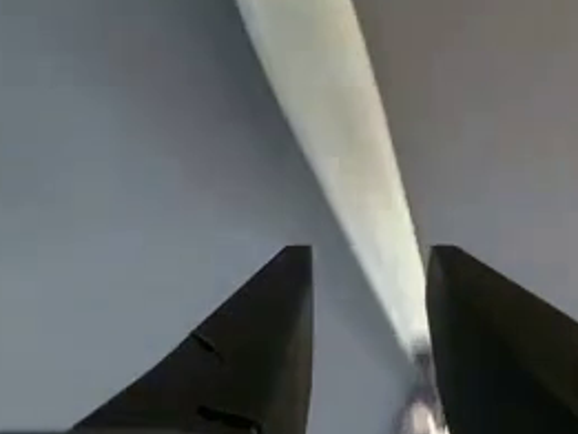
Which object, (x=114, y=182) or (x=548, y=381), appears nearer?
(x=548, y=381)

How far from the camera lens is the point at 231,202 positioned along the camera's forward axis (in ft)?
0.432

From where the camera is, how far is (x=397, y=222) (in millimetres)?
130

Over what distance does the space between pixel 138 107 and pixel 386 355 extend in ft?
0.264

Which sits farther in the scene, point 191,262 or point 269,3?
point 191,262

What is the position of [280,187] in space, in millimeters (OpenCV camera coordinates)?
(-1, -6, 132)

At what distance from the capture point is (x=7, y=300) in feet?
0.449

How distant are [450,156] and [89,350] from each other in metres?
0.081

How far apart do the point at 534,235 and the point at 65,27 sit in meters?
0.100

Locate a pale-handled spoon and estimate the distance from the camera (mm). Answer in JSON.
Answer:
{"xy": [326, 100], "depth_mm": 115}

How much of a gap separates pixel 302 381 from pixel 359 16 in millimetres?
61

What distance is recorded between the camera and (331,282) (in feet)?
0.482

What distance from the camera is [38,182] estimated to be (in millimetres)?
123

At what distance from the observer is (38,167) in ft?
0.399

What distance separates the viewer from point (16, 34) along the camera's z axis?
10.8 centimetres

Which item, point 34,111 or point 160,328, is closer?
point 34,111

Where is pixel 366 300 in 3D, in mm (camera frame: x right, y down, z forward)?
(16, 17, 151)

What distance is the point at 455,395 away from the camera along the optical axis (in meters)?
0.094
